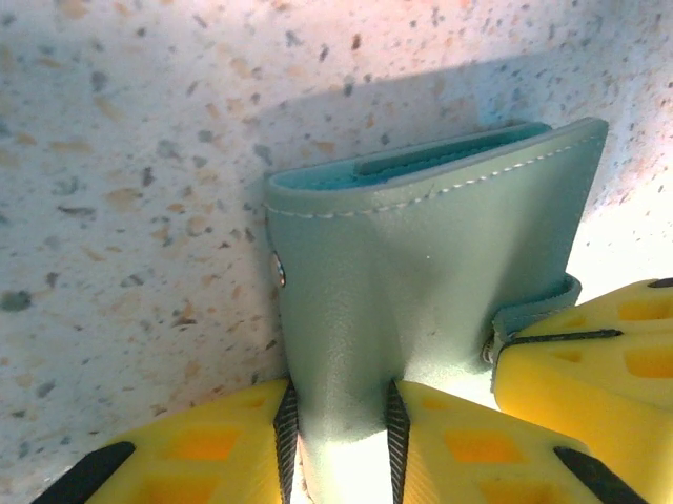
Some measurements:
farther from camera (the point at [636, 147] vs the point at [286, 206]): the point at [636, 147]
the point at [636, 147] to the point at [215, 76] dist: 5.6 inches
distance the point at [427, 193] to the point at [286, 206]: 0.9 inches
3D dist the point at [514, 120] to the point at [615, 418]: 2.7 inches
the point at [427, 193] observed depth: 2.7 inches
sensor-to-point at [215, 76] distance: 2.4 inches
